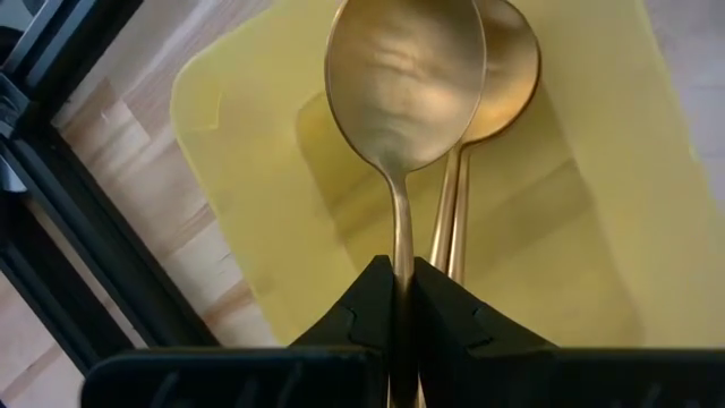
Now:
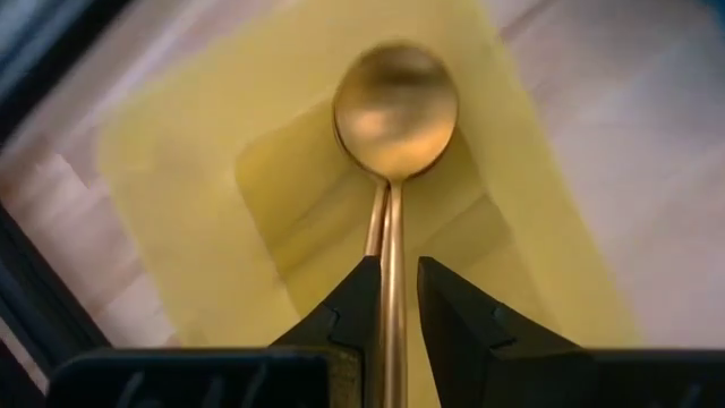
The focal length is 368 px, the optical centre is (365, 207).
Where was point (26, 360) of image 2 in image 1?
[105, 299]
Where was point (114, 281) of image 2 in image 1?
[180, 230]
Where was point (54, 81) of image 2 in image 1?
[116, 24]
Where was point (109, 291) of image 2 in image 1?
[175, 239]
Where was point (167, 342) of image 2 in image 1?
[230, 291]
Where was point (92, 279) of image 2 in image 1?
[159, 227]
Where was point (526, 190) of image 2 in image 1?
[616, 159]
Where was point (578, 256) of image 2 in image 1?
[667, 233]
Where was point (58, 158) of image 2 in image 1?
[122, 105]
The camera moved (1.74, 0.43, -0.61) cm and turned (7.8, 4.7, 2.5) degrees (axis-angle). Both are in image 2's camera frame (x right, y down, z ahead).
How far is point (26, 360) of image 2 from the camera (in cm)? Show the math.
In image 1: (105, 299)
Lens distortion: small
Corrected for the turn = (105, 299) rotated by (-7.8, -4.7, -2.5) degrees = (48, 376)
Parallax in x = 48 - 26 = 22 px
Pixels from centre = 48 - 365 = -317 px
Depth = (focal length * move right - pixels from centre * move ahead) / parallax = (368 * 1.74 - (-317) * (-0.61)) / 22 = (640.32 - 193.37) / 22 = 446.95 / 22 = 20.3 cm
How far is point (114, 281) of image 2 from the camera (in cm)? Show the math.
In image 1: (180, 230)
Lens distortion: small
Corrected for the turn = (180, 230) rotated by (-7.8, -4.7, -2.5) degrees = (139, 293)
Parallax in x = 139 - 114 = 25 px
Pixels from centre = 139 - 365 = -226 px
Depth = (focal length * move right - pixels from centre * move ahead) / parallax = (368 * 1.74 - (-226) * (-0.61)) / 25 = (640.32 - 137.86) / 25 = 502.46 / 25 = 20.1 cm
